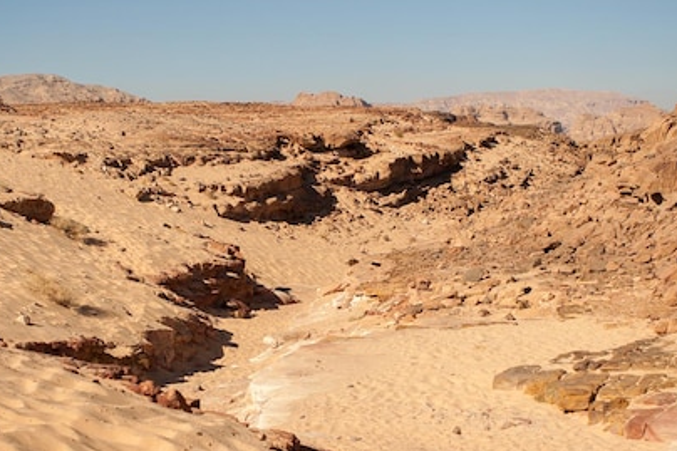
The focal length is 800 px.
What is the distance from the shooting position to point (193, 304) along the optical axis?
1473 centimetres

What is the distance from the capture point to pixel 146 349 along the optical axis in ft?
36.3

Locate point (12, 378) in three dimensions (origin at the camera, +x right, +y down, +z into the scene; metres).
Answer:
(-2.08, 0.98, 4.96)

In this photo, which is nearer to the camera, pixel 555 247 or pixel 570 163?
pixel 555 247

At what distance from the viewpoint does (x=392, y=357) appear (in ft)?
37.1

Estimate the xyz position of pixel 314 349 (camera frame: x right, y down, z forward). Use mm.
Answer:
(-370, 1873, 11990)

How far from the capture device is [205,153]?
77.8 feet

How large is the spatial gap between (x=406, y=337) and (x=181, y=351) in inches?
136

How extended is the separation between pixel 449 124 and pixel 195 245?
20.5m

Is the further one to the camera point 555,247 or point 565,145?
point 565,145

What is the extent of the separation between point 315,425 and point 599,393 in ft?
10.5

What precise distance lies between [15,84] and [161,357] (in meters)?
56.8

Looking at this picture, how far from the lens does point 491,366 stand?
421 inches

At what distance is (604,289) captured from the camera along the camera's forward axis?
43.4ft

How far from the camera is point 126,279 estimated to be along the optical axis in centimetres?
1365

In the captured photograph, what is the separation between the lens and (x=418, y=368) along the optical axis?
35.6 ft

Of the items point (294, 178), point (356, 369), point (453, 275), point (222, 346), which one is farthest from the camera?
point (294, 178)

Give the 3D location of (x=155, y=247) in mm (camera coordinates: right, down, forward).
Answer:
(-3739, 443, 16039)

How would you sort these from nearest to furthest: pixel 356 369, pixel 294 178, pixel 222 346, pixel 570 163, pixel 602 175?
pixel 356 369, pixel 222 346, pixel 602 175, pixel 294 178, pixel 570 163

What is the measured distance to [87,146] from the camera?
869 inches

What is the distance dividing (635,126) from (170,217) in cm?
5032

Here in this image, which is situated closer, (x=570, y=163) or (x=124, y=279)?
(x=124, y=279)

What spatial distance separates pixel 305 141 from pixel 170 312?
14652mm
